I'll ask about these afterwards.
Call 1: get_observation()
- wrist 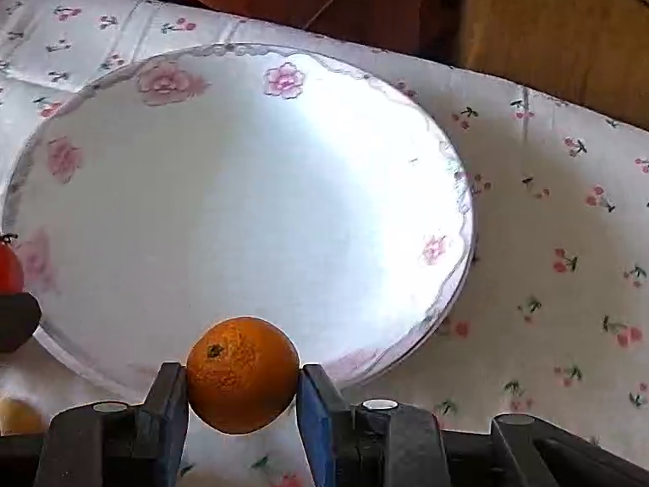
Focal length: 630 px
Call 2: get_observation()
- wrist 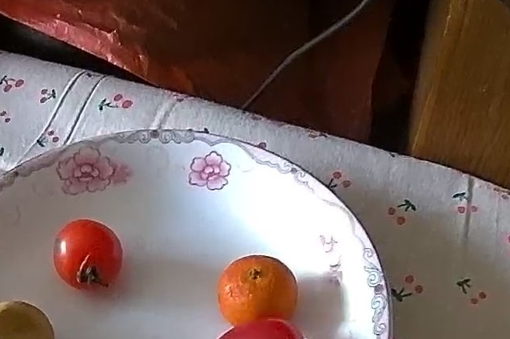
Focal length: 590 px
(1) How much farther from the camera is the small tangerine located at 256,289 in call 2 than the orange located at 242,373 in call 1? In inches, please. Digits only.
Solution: 3.0
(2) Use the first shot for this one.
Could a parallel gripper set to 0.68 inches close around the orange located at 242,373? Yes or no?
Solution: No.
